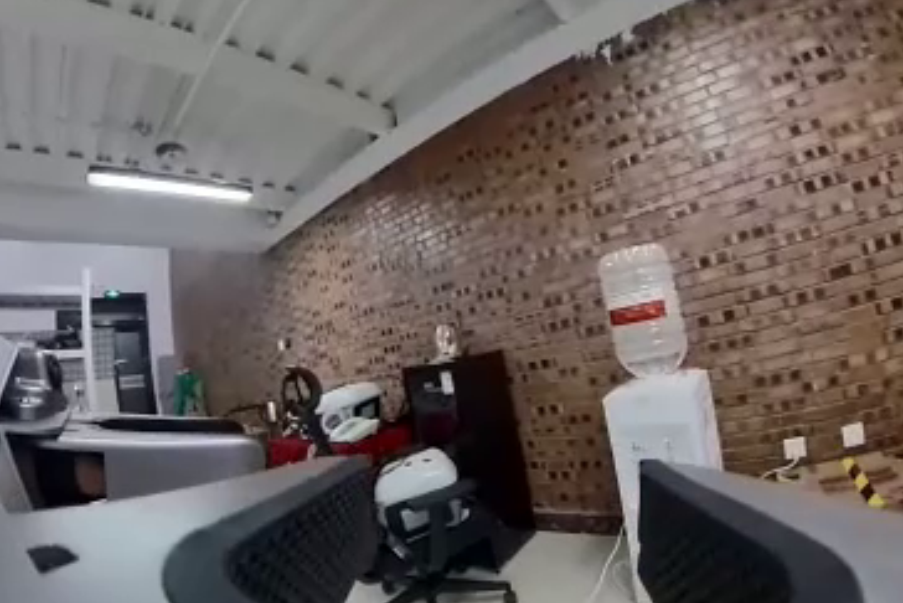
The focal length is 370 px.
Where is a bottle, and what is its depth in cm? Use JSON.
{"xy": [636, 276], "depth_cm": 116.0}
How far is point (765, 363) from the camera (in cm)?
132.7
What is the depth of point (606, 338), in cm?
170.2
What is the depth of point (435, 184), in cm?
230.0
